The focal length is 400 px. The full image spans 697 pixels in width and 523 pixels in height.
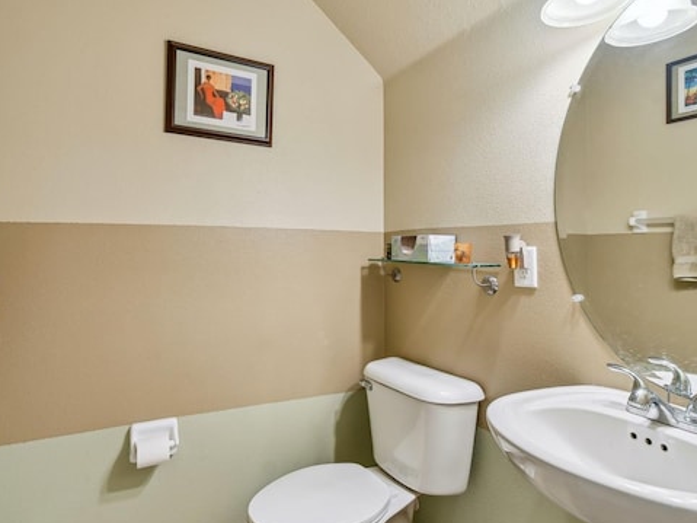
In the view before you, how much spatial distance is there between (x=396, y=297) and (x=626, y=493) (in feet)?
3.99

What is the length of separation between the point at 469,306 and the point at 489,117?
27.1 inches

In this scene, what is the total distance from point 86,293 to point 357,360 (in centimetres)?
117

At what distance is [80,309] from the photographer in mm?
1327

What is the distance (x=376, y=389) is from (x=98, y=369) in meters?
1.06

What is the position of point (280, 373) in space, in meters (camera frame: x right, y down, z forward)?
(-0.30, 0.48, 1.71)

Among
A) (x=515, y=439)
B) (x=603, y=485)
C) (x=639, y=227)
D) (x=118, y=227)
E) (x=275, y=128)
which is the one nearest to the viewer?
(x=603, y=485)

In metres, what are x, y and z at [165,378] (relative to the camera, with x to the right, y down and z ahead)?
(-0.70, 0.44, 1.47)

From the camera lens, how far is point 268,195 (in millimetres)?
1680

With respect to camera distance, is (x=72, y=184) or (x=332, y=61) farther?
(x=332, y=61)

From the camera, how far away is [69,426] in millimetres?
1308

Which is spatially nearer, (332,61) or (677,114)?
(677,114)

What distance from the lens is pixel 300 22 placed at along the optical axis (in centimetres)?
176

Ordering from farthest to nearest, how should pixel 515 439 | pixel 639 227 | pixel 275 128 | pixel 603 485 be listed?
pixel 275 128, pixel 639 227, pixel 515 439, pixel 603 485

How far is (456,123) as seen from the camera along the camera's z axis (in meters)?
1.61

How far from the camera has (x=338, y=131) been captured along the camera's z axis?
186 centimetres

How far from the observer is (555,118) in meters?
1.30

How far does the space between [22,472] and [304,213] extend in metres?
1.37

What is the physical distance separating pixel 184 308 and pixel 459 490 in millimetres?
1202

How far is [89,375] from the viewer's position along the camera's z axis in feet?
4.40

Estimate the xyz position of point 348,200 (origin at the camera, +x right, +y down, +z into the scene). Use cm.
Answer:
(-1, -29, 188)

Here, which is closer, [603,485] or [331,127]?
[603,485]

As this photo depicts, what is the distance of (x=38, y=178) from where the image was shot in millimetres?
1264
